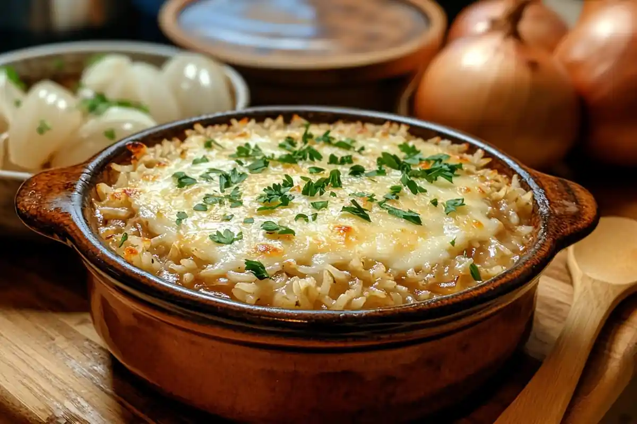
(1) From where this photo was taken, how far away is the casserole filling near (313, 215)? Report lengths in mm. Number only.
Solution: 366
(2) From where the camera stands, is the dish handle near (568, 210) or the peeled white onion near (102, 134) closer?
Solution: dish handle
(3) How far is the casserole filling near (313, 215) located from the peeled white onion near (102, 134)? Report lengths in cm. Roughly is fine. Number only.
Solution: 13
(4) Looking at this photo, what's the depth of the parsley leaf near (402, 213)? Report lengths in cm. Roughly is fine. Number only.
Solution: 37
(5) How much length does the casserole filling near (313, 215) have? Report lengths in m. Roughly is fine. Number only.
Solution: 0.16
